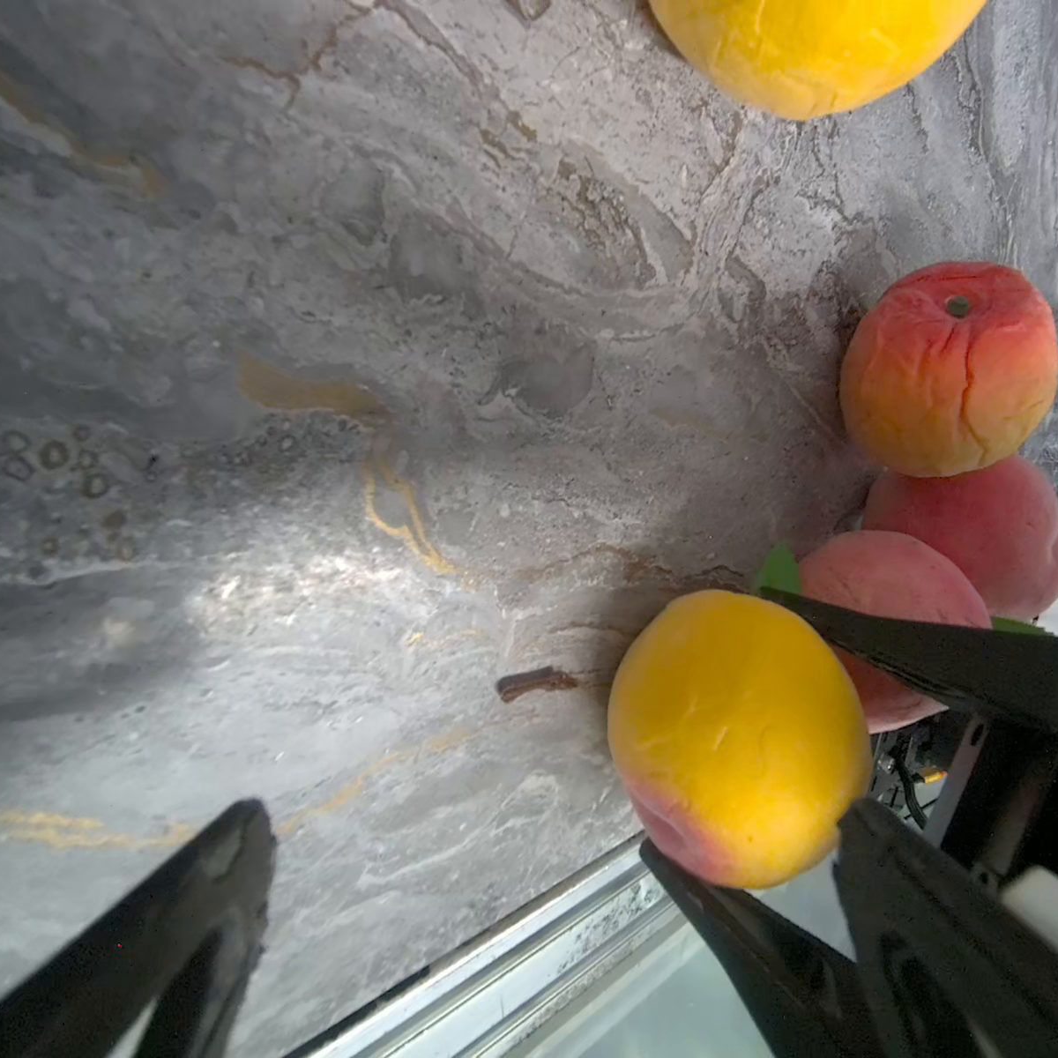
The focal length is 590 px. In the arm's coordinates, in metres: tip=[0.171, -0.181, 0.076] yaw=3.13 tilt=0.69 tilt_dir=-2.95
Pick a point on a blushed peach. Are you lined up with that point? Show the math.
Blushed peach: at (987, 516)
Spot straight below the gripper: (386, 644)
Gap right in the picture ~ 0.218 m
Gap up in the picture ~ -0.003 m
Picture right, in the arm's axes = (cos(yaw), sin(yaw)) = (cos(3.13), sin(3.13)) = (-1.000, 0.012)
Picture up, in the arm's axes = (-sin(yaw), cos(yaw)) = (-0.012, -1.000)
Move = gap right * picture right + gap up * picture up = 0.218 * (-1.000, 0.012) + (-0.003) * (-0.012, -1.000) = (-0.218, 0.006) m
Goal = tip + move = (0.171, -0.181) + (-0.218, 0.006) = (-0.047, -0.175) m
Length of the move = sqrt((-0.218)**2 + 0.006**2) = 0.218 m
Lined up (within 0.02 m)? 0.218 >= 0.02, so no
